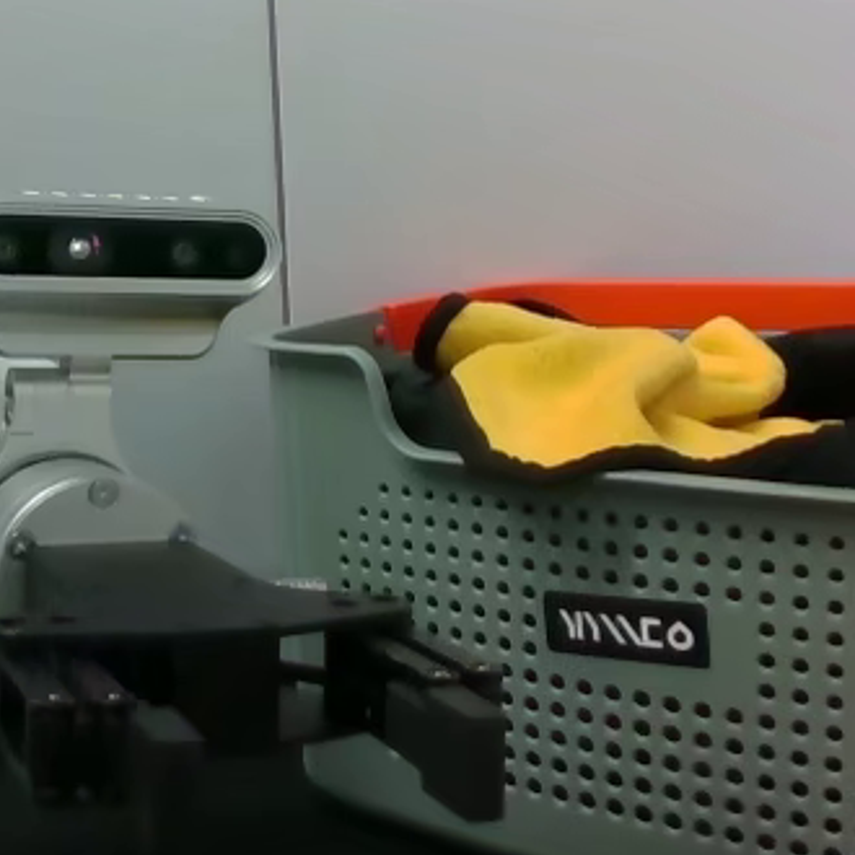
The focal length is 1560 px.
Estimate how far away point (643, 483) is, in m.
0.509
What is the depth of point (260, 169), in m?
0.747
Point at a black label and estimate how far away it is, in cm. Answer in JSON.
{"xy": [656, 630], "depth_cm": 52.0}
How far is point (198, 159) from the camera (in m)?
0.742
